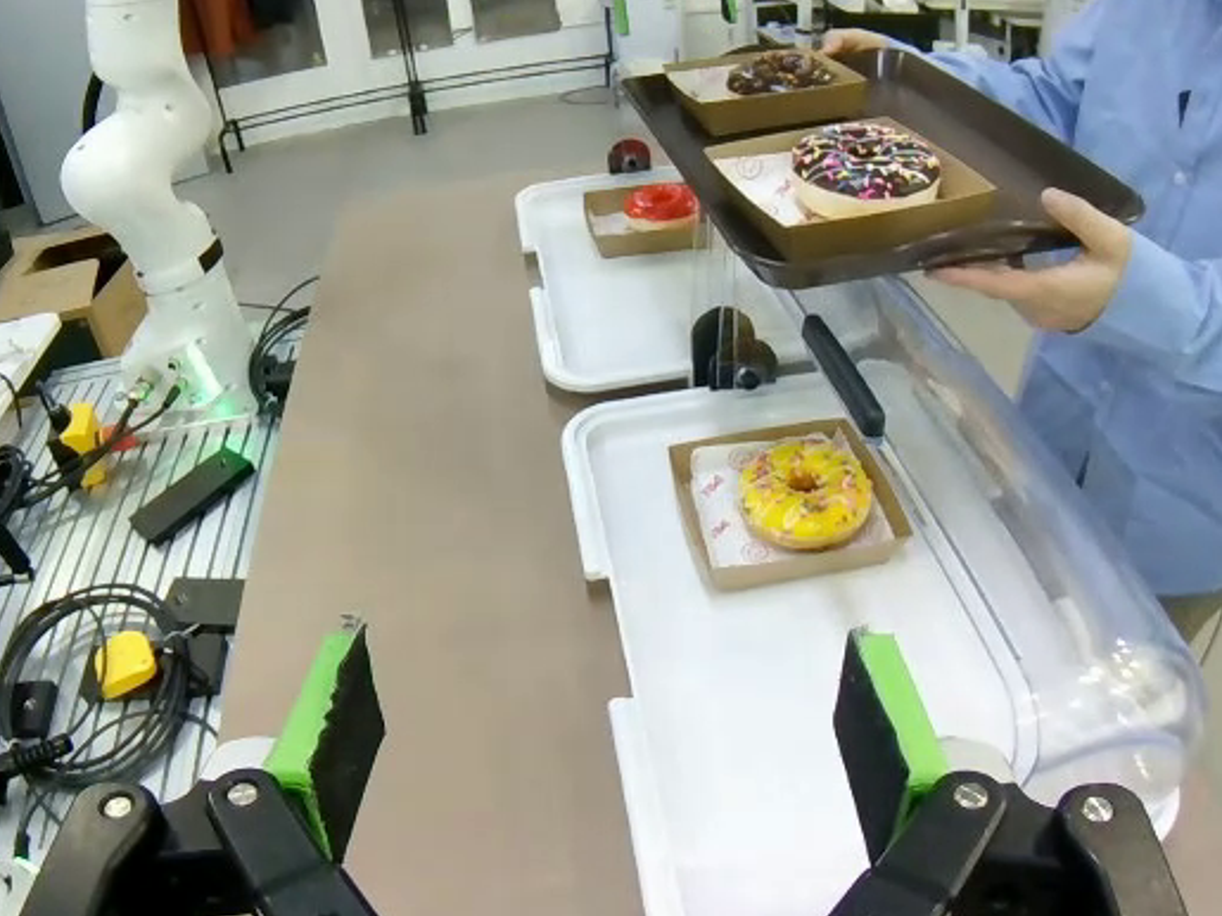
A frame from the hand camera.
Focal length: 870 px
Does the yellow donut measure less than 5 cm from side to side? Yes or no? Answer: No.
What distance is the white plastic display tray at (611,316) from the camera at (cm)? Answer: 83.9
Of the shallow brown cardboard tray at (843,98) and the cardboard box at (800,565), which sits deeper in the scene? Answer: shallow brown cardboard tray
